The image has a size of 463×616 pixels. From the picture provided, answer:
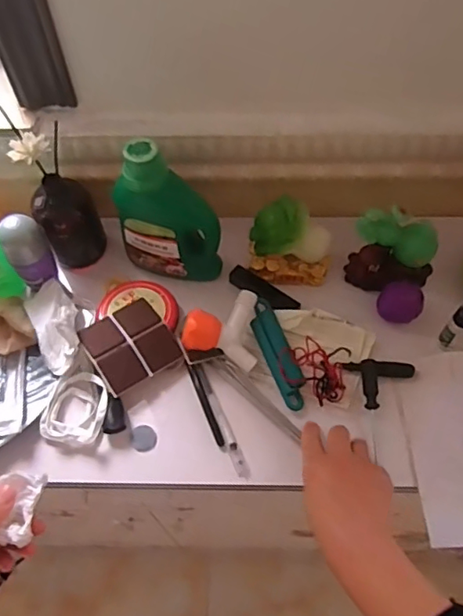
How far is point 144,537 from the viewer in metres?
1.021

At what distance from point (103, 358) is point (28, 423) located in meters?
0.099

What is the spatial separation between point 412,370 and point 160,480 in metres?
0.281

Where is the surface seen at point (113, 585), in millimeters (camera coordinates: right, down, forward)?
(-300, 711, 1323)

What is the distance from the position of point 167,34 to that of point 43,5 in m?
0.134

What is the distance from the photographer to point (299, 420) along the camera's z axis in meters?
0.546

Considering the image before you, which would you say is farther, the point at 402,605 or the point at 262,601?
the point at 262,601

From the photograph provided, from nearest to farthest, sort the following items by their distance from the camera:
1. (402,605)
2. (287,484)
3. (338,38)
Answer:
(402,605) < (287,484) < (338,38)

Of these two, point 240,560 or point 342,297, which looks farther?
point 240,560

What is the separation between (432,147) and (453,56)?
8.7 centimetres

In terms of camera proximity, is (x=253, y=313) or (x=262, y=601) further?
(x=262, y=601)

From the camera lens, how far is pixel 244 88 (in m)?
0.602

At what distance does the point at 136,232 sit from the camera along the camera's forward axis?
0.596 m

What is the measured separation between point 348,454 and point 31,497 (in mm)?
268

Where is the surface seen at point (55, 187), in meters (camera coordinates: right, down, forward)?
(-0.184, -0.123, 0.570)

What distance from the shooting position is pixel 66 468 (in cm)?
52.9

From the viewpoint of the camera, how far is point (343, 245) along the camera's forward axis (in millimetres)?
623

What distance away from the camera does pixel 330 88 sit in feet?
1.923

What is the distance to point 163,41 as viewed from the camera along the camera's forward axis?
58.7cm

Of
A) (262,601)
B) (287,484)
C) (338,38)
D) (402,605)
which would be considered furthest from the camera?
(262,601)

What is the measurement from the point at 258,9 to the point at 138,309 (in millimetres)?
335

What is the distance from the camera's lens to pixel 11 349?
0.565 m

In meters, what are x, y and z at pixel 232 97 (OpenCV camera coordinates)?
(0.000, -0.227, 0.606)
